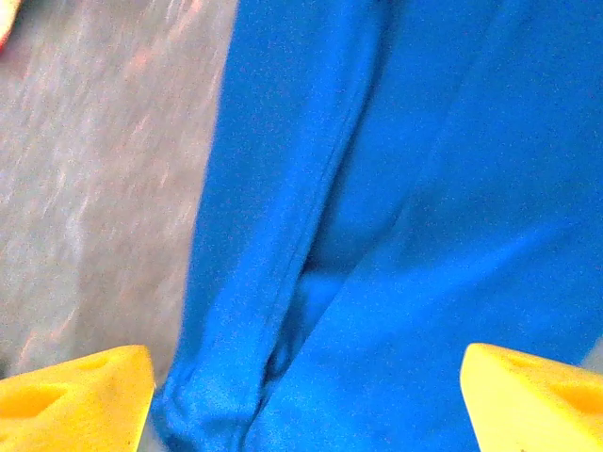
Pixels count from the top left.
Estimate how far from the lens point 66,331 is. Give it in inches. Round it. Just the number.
16
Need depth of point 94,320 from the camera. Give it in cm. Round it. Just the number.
37
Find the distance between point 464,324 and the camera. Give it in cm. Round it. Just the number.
18
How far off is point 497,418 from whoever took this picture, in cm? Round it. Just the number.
8
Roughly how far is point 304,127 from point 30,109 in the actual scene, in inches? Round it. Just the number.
14
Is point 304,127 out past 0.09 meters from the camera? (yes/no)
yes
